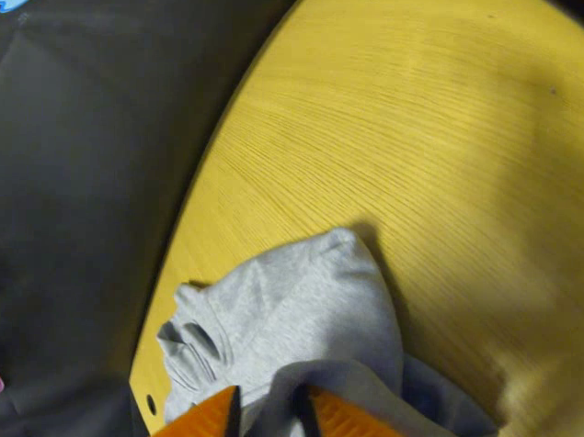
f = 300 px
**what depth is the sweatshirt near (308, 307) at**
17.9 centimetres

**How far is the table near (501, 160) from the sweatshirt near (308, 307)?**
16.2 centimetres

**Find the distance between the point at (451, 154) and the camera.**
16.7 centimetres

